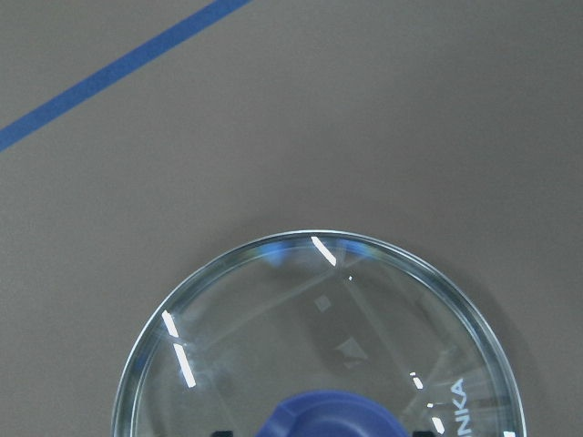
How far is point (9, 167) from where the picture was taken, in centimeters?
Around 21.8 cm.
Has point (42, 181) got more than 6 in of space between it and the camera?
yes
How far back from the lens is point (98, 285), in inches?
The camera is 8.4 in from point (98, 285).
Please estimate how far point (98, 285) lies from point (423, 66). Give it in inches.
Straight line: 7.8 in.
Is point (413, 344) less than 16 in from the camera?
yes
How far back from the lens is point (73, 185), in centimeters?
I'd estimate 21.7 cm.
